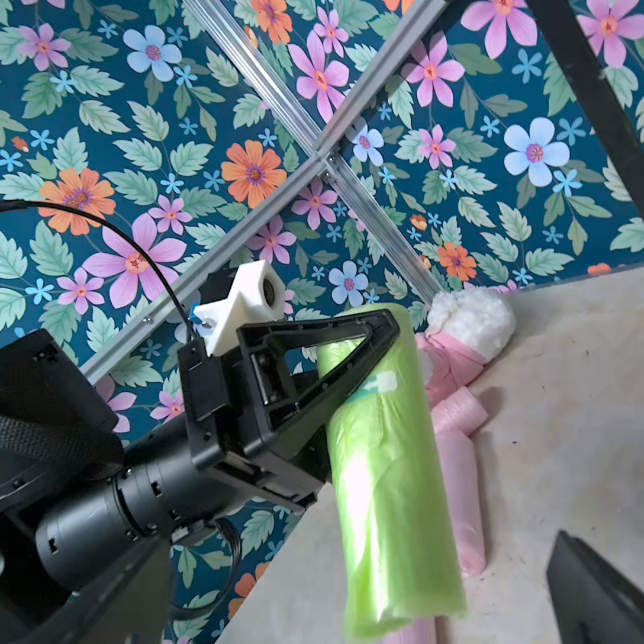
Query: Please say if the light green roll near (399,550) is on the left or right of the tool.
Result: right
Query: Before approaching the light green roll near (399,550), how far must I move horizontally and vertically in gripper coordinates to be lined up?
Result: right 1.7 cm, then down 3.7 cm
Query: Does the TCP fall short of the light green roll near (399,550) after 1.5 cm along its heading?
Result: yep
